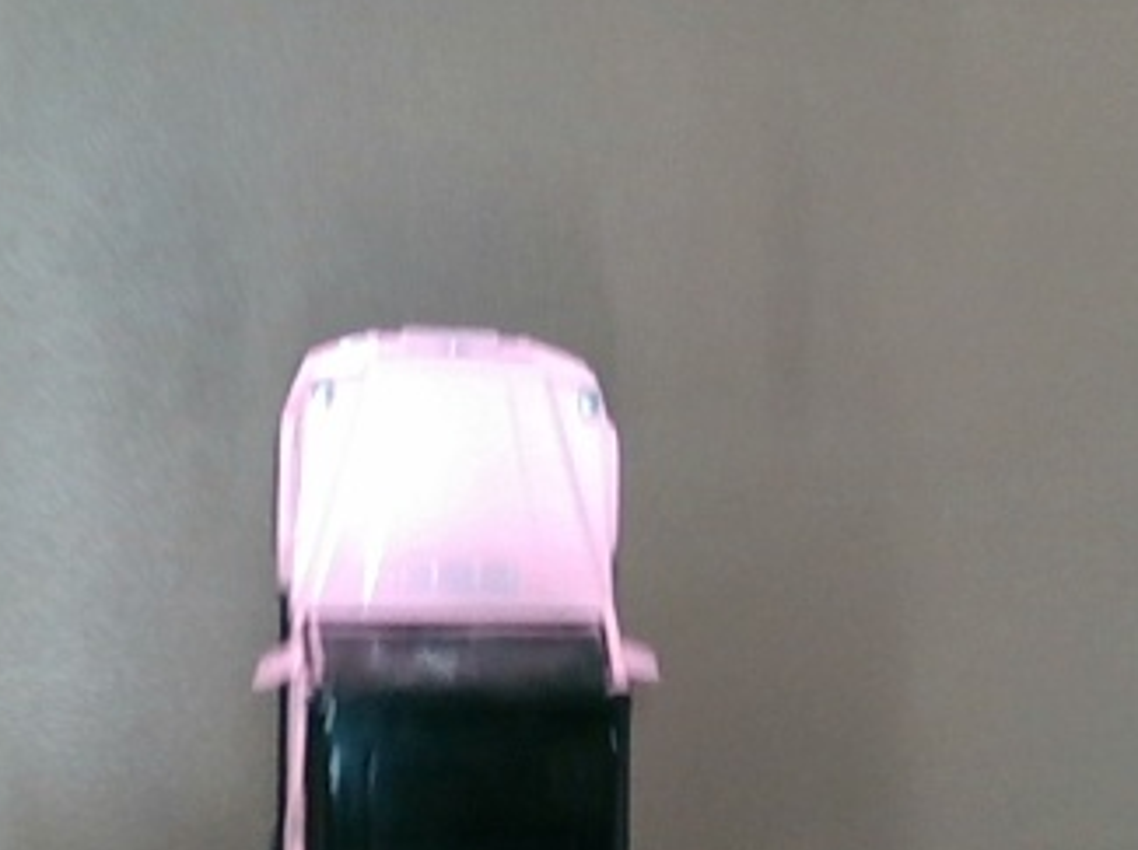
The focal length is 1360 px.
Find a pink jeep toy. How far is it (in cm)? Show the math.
Pixel: (456, 669)
Edges: (281, 802), (625, 802)
Size in the image = 625 - 281 = 344 px
True size ≈ 4.0 cm
Distance from the camera = focal length * true size / size in the image = 1360 * 4.0 / 344 = 15.8 cm
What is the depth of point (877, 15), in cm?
24.8
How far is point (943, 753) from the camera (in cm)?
24.7
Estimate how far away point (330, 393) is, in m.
0.175
